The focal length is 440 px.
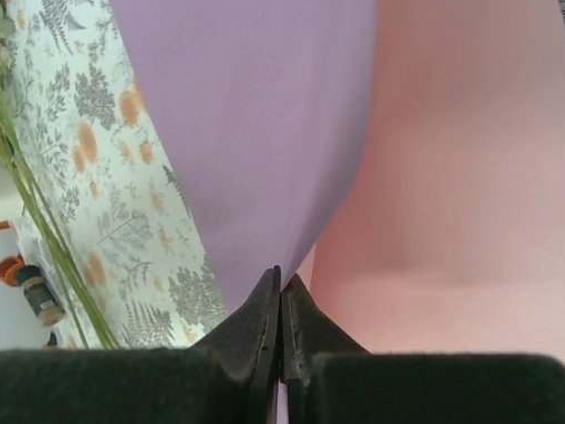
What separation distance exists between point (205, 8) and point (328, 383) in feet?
0.911

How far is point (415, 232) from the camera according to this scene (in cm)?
21.0

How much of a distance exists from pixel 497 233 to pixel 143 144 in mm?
286

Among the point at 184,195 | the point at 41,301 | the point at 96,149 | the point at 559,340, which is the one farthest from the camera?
the point at 41,301

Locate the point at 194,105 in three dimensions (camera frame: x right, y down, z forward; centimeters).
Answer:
(-6.1, -7.4, 30.8)

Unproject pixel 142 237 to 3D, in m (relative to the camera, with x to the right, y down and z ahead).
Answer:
(-0.135, 0.025, 0.424)

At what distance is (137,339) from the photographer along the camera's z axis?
1.703 ft

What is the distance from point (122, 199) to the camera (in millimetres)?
430

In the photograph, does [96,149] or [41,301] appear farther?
[41,301]

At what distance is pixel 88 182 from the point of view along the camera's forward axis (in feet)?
1.568

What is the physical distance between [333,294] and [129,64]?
0.788 feet

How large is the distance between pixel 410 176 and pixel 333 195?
0.049 m

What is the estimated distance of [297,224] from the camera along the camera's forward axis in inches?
10.61

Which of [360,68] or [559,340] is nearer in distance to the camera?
[559,340]

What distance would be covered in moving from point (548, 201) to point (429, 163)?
5.0 centimetres

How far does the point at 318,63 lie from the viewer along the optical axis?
0.225m

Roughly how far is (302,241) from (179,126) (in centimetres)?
13.3

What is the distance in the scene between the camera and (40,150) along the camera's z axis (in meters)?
0.560

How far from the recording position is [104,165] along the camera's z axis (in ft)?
1.433

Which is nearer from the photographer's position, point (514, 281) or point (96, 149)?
point (514, 281)

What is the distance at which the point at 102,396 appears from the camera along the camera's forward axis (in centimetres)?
3.2

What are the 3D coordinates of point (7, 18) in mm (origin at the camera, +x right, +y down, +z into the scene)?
(-314, -221, 506)

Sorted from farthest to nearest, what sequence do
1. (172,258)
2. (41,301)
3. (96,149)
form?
(41,301), (96,149), (172,258)
